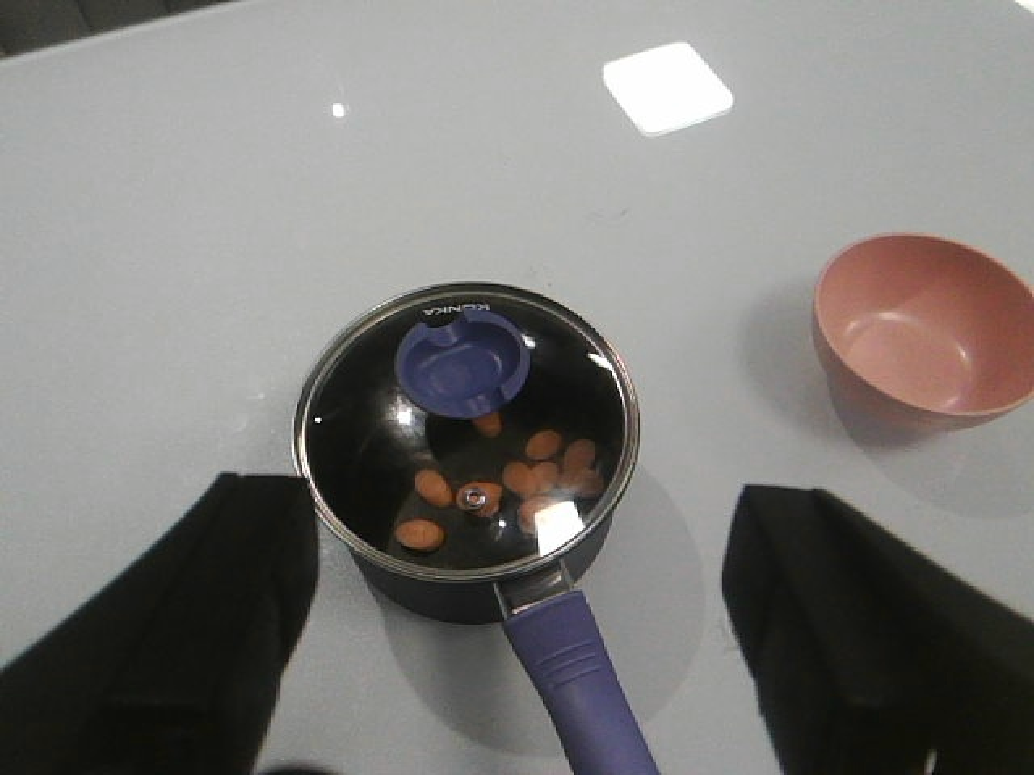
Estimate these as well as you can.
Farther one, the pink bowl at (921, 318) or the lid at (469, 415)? The pink bowl is further.
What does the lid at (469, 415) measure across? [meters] I'd say 0.169 meters.
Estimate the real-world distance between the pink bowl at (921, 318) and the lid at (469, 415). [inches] Just about 13.1 inches.
